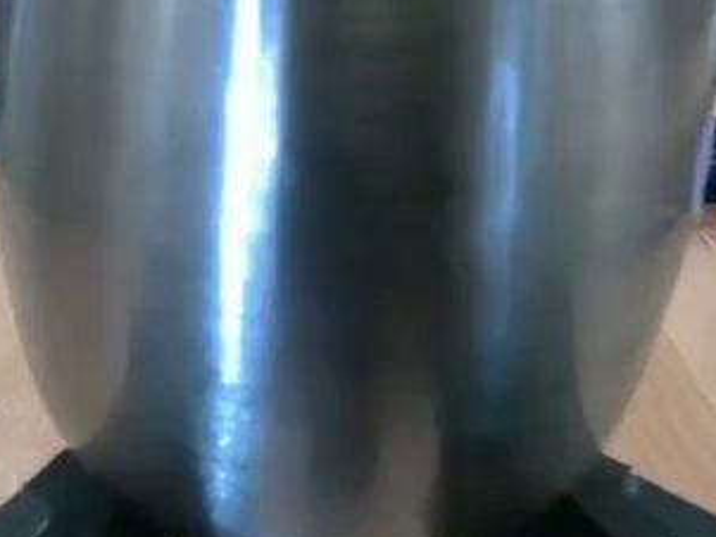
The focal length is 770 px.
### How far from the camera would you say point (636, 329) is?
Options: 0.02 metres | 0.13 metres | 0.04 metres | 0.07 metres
0.07 metres

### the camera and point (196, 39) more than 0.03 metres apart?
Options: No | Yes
Yes

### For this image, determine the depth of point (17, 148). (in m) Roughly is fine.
0.06 metres.

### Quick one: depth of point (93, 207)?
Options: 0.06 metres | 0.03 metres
0.06 metres

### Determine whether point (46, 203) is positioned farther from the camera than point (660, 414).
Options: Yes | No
No

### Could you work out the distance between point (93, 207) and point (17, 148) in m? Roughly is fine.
0.01 metres.

